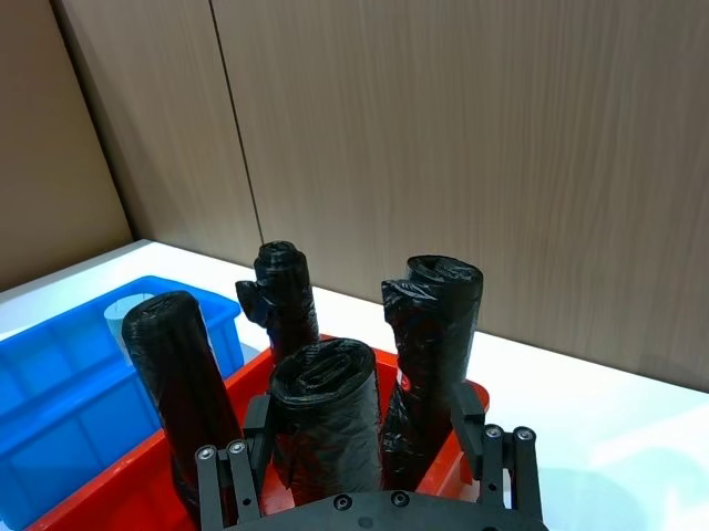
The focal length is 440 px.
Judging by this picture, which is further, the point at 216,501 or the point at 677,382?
the point at 677,382

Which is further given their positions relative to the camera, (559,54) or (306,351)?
(559,54)

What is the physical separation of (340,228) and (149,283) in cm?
23.9

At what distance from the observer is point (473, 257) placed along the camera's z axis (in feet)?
1.46

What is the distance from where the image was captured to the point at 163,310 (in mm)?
237

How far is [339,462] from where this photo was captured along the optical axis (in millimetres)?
171

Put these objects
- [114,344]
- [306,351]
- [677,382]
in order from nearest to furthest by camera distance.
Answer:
1. [306,351]
2. [677,382]
3. [114,344]

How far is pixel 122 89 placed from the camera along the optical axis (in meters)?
0.72

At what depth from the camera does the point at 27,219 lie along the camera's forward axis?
2.474 feet

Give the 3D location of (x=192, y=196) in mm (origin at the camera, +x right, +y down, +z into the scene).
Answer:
(-267, -116, 724)

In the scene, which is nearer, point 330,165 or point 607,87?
point 607,87

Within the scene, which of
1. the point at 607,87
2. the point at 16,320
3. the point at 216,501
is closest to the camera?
the point at 216,501

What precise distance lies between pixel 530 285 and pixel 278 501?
0.29m

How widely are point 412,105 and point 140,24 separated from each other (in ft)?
1.51

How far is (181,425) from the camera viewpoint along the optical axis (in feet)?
0.83

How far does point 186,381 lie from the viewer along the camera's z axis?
24.3 cm

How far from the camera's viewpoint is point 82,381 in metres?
0.47

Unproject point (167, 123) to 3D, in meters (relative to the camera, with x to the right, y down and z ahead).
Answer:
(-0.290, -0.224, 0.680)

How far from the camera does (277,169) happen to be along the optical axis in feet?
1.88

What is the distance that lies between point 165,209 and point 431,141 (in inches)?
22.14

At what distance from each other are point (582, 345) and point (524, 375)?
6.3cm

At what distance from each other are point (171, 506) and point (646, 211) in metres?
0.41

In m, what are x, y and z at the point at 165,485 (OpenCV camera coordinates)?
(-0.124, 0.145, 0.286)
